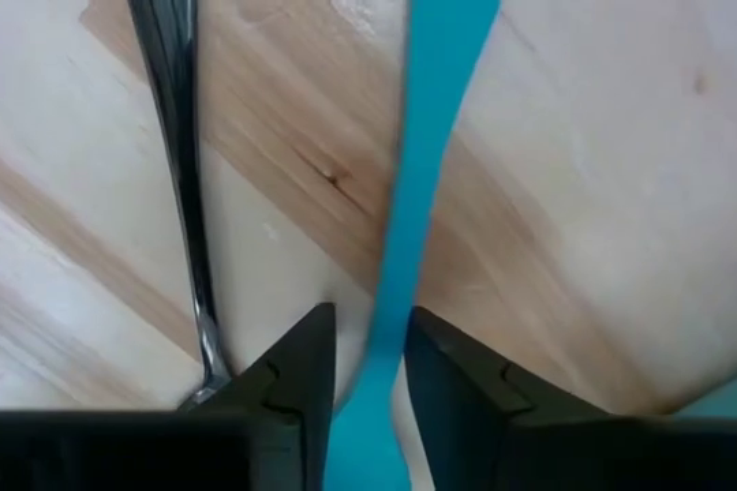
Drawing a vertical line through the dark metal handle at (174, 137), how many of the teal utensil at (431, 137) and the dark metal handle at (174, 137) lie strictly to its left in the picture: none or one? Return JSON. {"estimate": "none"}
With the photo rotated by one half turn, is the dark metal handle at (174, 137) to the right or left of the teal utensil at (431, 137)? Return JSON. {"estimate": "right"}
